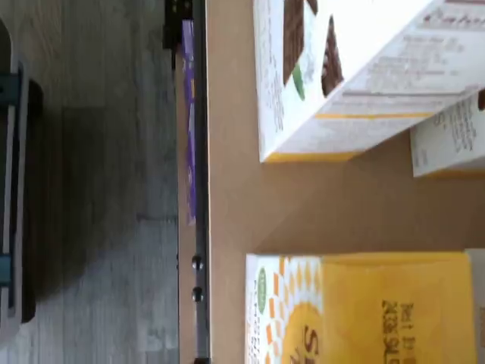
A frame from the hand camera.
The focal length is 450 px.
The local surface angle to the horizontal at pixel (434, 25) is 89 degrees.
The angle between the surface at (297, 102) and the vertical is 1 degree.
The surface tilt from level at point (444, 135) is 89 degrees.
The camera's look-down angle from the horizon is 77 degrees.
